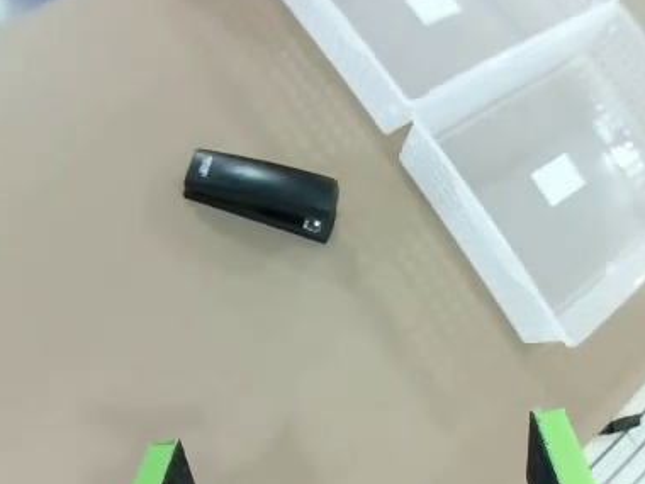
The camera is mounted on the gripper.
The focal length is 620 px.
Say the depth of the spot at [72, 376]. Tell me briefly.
Looks like 42.4 cm.
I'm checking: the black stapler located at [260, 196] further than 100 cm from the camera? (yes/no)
No.
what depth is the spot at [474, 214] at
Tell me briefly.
Depth: 43.9 cm.
